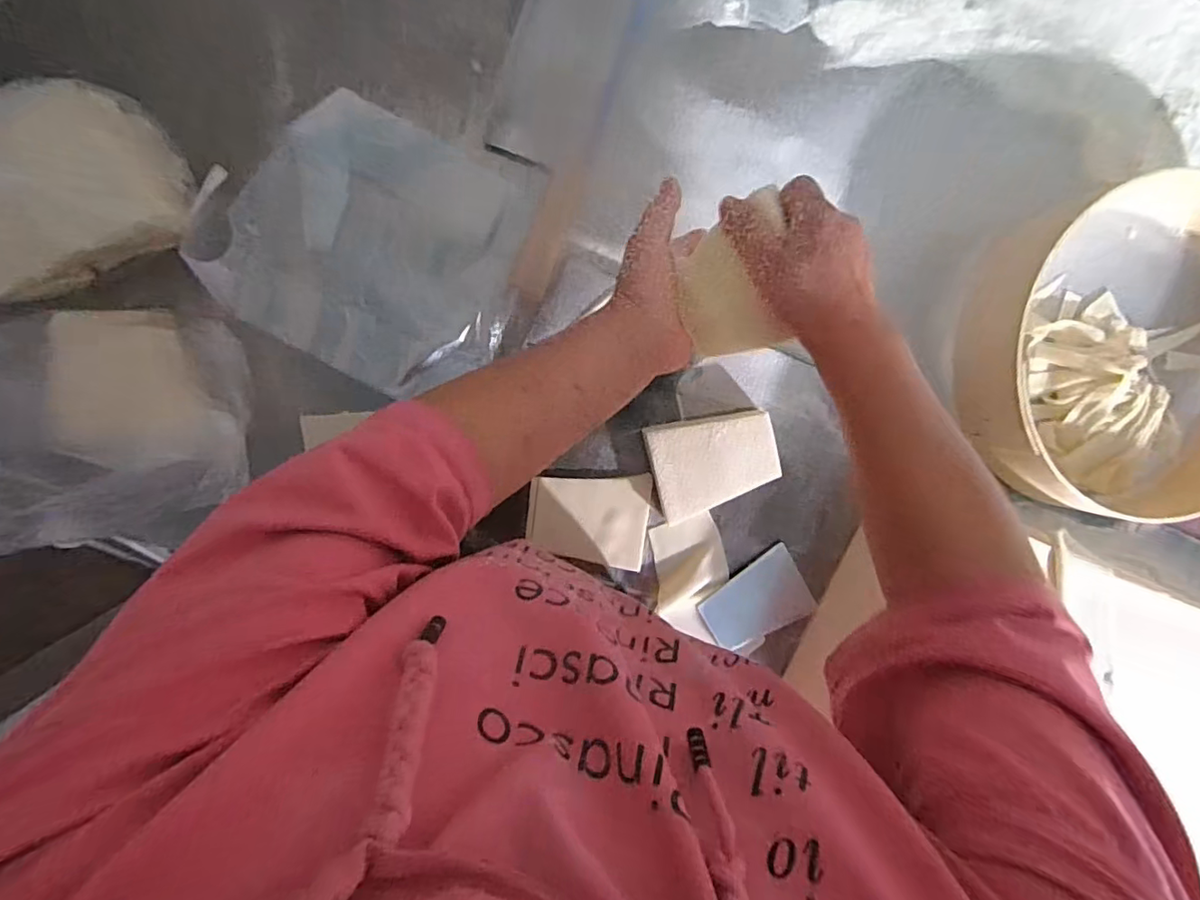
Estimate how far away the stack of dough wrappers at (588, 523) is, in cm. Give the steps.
Edges: (526, 521), (648, 521)
Real size ≈ 11.5 cm
Apparent size = 648 - 526 = 122 px
Focal length ≈ 560 px
Distance from the camera = focal length * real size / apparent size = 560 * 11.5 / 122 = 52.8 cm
